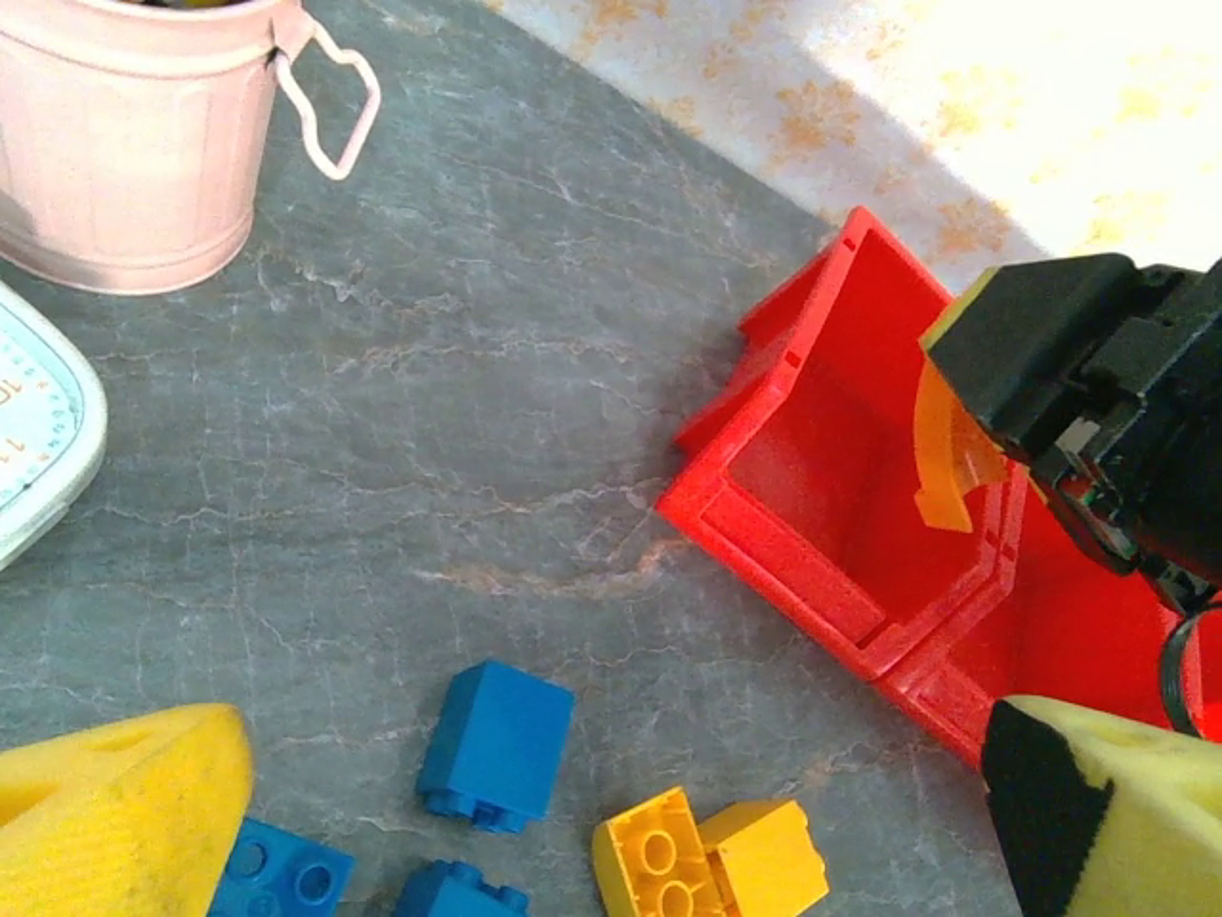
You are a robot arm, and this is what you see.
Question: Which way, left or right, should the small yellow block located at (770, 870) be dragged across the image to reach the blue brick located at (489, 768)?
Answer: left

Question: Is the blue brick located at (489, 768) small enough across to fit between gripper fingers set to 50 mm? Return a boolean.
Answer: true

